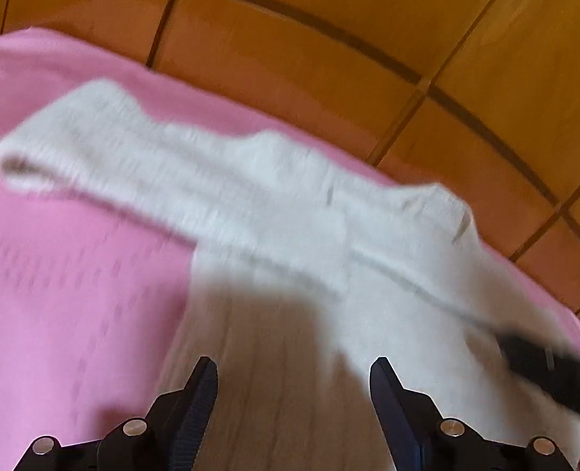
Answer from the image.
> If I'm looking through this camera, how far away is the surface at <410, 41>?
Maybe 40.0 centimeters.
> Given the surface at <566, 203> and the surface at <377, 49>, return the one farther from the camera.
The surface at <566, 203> sits farther back.
> What distance is the surface at <408, 143> from the camera at?
Somewhere near 49.8 centimeters.
> With the surface at <347, 227> as zero, what's the depth of the surface at <389, 41>?
Something like 9.6 centimeters.
